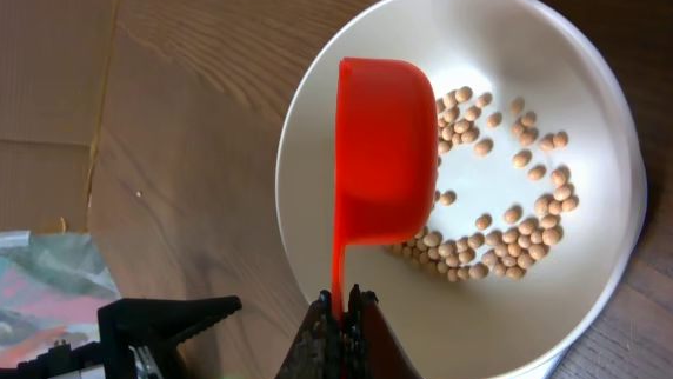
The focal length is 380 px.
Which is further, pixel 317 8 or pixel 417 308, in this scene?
pixel 317 8

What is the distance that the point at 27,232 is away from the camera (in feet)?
2.664

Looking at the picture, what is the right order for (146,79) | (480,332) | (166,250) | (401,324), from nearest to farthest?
(480,332)
(401,324)
(166,250)
(146,79)

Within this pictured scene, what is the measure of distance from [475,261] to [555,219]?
4.5 centimetres

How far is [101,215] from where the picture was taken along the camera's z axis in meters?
0.796

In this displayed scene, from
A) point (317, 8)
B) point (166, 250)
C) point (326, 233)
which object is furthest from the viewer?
point (166, 250)

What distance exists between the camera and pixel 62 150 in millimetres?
778

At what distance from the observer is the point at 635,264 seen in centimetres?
19.0

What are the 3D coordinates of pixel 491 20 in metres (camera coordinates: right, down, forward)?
(0.063, -0.068, 0.155)

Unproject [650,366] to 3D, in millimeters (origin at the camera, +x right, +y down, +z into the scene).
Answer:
(154, 87, 186)

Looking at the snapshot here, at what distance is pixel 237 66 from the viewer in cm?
43.8

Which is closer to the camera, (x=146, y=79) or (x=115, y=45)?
(x=146, y=79)

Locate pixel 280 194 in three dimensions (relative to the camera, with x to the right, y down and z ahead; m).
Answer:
(-0.032, 0.003, 0.221)

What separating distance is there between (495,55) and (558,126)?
0.142 ft

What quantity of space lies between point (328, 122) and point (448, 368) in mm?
141

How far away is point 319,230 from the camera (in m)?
0.228

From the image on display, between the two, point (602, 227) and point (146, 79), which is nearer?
point (602, 227)

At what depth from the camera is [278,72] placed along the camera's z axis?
0.386 m

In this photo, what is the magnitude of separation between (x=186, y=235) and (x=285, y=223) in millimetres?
359

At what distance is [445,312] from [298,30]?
0.946 feet

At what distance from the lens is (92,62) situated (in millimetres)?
738

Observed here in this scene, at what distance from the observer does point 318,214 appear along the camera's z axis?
0.230 meters

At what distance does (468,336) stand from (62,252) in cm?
99.7
